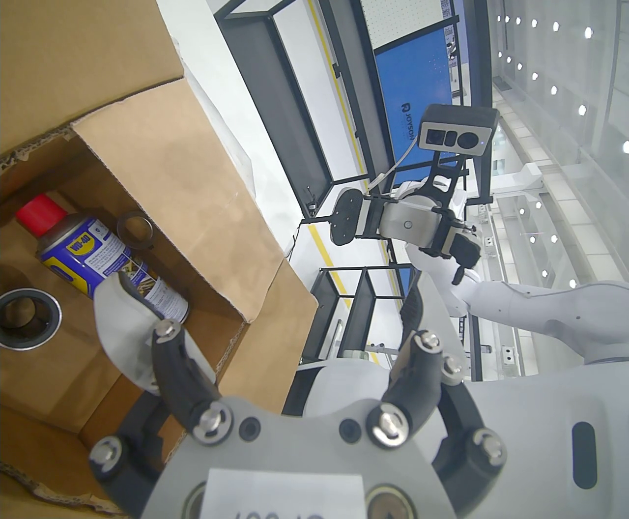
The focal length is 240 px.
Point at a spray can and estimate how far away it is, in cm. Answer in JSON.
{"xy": [77, 247], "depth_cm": 21.0}
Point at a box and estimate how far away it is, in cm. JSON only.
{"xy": [145, 146], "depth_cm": 17.6}
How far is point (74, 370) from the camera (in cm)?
24.7
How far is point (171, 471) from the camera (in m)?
0.050
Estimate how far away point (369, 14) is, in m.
1.936
